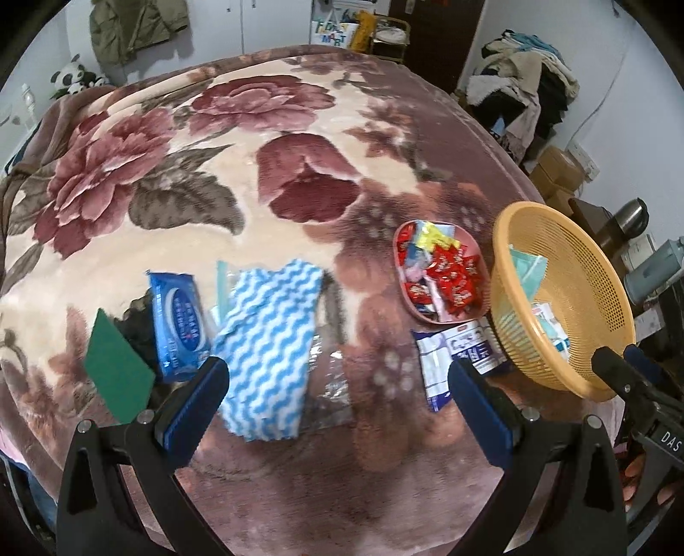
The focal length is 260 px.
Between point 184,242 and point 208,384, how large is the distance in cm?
30.1

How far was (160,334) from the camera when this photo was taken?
217 mm

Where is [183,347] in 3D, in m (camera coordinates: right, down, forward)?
(-0.163, 0.064, 0.232)

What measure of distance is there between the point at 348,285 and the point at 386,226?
0.343ft

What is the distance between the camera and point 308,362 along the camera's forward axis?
0.232 m

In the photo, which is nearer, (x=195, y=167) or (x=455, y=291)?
(x=455, y=291)

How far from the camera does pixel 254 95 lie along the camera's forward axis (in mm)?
553

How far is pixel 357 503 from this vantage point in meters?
0.187

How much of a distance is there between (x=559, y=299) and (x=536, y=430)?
39.8 cm

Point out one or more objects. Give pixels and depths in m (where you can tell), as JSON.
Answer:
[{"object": "orange mesh basket", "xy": [599, 291]}, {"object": "white-and-blue packet", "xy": [453, 355]}, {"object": "clear plastic bag", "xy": [329, 377]}, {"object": "blue wipes pack", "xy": [180, 325], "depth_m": 0.237}, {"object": "blue-and-white wavy cloth", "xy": [269, 342], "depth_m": 0.232}]

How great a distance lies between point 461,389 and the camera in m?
0.095

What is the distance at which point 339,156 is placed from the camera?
0.434 meters

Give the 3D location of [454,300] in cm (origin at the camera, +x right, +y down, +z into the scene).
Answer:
(13.0, 1.7, 28.5)

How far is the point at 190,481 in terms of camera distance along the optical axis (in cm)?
18.7

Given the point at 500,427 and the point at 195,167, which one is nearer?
the point at 500,427

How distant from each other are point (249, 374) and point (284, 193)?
0.274 m

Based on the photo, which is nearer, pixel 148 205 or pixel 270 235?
pixel 270 235

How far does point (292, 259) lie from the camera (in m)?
0.313
